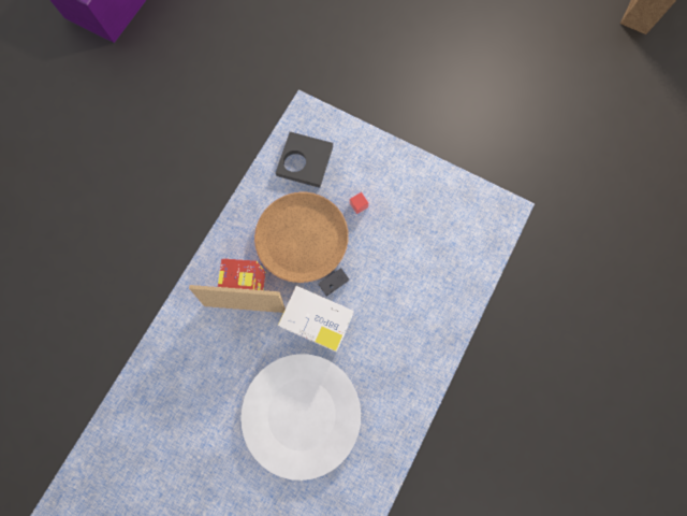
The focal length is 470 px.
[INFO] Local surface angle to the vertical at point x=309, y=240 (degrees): 90
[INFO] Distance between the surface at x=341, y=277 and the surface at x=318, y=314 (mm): 106
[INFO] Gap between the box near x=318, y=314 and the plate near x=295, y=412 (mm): 22
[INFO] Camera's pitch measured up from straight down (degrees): 13
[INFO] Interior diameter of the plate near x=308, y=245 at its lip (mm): 200
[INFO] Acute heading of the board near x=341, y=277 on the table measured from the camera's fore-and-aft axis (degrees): 57
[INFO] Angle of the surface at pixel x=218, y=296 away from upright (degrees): 11
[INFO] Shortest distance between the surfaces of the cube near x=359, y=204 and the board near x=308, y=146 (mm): 77
